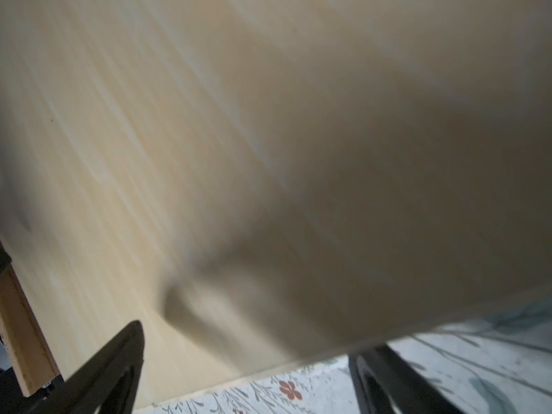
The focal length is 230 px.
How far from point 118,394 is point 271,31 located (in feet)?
0.40

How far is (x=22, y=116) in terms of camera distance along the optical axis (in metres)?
0.12

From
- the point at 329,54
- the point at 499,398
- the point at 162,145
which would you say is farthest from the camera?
the point at 499,398

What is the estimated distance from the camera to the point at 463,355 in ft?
0.36

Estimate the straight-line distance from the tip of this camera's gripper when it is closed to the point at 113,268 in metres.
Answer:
0.08

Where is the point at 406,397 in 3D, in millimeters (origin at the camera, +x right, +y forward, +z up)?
(34, 67, -47)

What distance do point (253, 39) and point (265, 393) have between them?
7.42 inches

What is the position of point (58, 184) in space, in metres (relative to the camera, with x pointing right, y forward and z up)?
(-0.124, 0.118, 0.012)

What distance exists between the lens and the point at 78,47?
95mm

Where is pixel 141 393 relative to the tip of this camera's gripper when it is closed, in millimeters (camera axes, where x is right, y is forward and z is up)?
(-78, 50, -66)

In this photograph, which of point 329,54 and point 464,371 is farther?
point 464,371

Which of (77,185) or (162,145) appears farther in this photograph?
(77,185)

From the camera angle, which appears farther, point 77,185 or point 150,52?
point 77,185

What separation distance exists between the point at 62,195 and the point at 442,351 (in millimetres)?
204

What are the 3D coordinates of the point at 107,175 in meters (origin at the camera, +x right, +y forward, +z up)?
(-0.081, 0.102, 0.014)

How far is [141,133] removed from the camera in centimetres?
9.0

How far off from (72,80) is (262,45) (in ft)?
0.33

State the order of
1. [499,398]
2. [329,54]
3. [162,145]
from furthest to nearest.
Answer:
1. [499,398]
2. [162,145]
3. [329,54]

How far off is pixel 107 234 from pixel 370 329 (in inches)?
5.16

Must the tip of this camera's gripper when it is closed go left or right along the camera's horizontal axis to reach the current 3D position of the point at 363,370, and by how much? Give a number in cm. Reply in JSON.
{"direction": "right", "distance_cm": 4.2}

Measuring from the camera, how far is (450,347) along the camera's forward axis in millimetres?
110

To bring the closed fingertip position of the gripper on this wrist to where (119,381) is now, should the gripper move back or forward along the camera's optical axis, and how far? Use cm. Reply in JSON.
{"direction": "back", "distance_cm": 2.0}

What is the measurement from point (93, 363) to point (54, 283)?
0.440 ft

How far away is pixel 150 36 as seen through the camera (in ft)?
0.26

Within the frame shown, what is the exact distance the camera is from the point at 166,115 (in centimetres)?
8.4

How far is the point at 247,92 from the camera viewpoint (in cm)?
7.4

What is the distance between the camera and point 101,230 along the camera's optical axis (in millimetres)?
111
